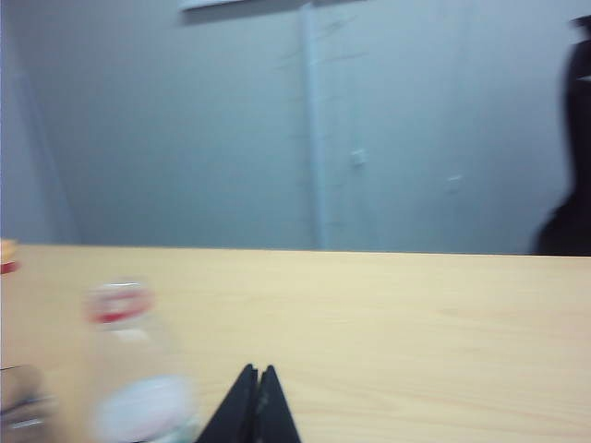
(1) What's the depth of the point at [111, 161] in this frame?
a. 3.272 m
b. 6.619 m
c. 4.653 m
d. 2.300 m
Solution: d
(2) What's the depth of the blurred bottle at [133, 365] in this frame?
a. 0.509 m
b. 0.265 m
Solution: b
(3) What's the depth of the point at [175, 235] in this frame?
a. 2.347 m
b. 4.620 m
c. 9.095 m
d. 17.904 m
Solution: a
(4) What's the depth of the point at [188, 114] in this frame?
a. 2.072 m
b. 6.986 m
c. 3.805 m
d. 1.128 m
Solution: a
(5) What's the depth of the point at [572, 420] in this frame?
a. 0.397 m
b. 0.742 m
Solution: a
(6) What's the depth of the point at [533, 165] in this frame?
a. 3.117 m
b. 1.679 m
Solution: b
